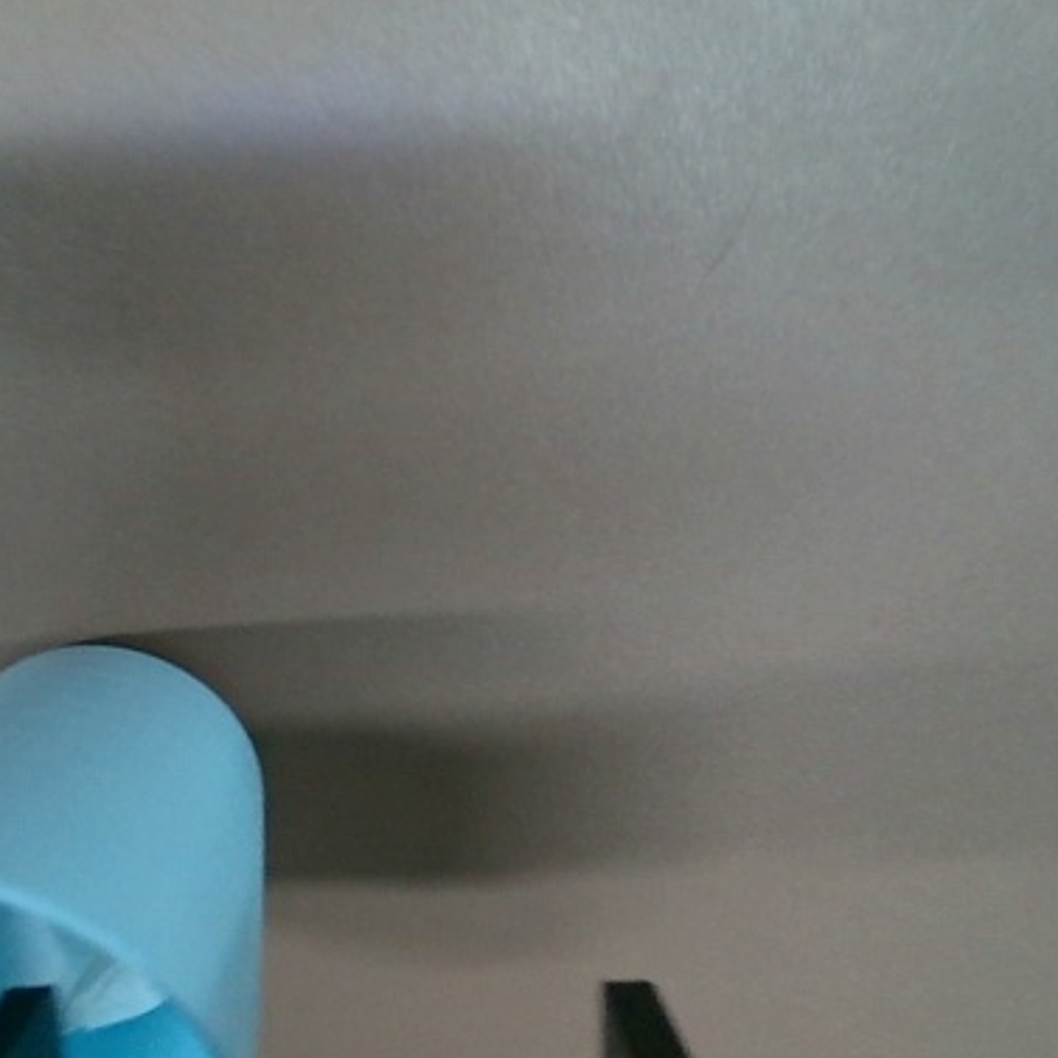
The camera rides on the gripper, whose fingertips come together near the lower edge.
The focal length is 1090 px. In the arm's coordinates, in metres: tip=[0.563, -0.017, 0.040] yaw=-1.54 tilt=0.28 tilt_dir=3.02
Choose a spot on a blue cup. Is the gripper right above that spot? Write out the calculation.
Blue cup: at (65, 834)
Spot straight below the gripper: (355, 839)
Error right in the picture ≈ -0.030 m
Error up in the picture ≈ 0.044 m
Picture right, in the arm's axes = (cos(yaw), sin(yaw)) = (cos(-1.54), sin(-1.54)) = (0.031, -1.000)
Picture up, in the arm's axes = (-sin(yaw), cos(yaw)) = (1.000, 0.031)
Move = error right * picture right + error up * picture up = -0.030 * (0.031, -1.000) + 0.044 * (1.000, 0.031) = (0.043, 0.031) m
New position = tip + move = (0.563, -0.017) + (0.043, 0.031) = (0.606, 0.014) m
Length of the move = sqrt(0.043^2 + 0.031^2) = 0.053 m
Lined up (within 0.02 m)? 0.053 >= 0.02, so no
